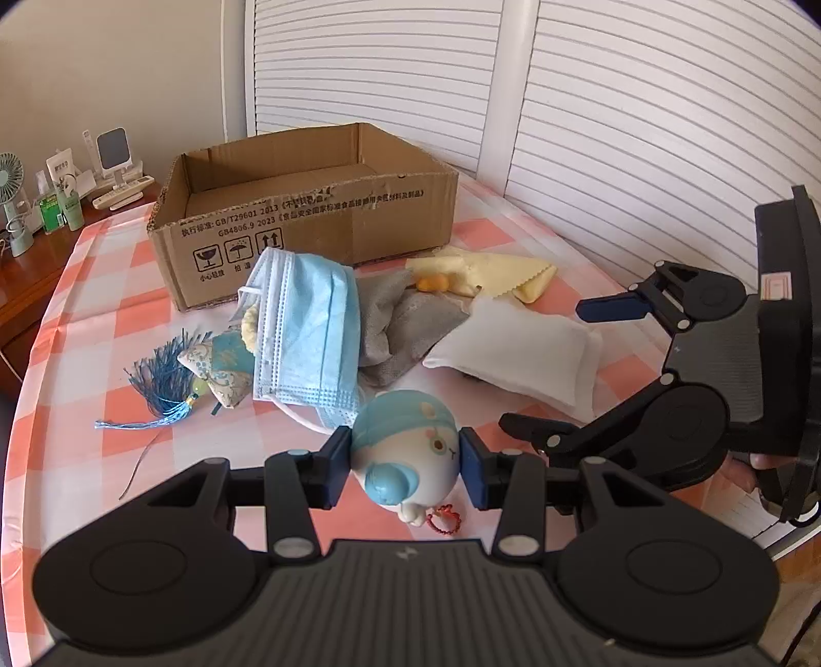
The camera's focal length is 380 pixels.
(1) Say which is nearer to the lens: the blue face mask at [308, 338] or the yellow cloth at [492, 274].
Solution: The blue face mask.
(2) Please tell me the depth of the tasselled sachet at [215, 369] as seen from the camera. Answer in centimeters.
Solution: About 20.0 cm.
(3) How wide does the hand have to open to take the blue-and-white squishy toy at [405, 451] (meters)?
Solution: About 0.043 m.
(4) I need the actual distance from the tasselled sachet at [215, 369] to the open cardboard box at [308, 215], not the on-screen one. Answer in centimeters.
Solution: About 13.3 cm.
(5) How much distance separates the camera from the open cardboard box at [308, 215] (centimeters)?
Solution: About 26.5 cm.
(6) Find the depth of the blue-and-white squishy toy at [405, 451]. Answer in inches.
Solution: About 4.9 in.
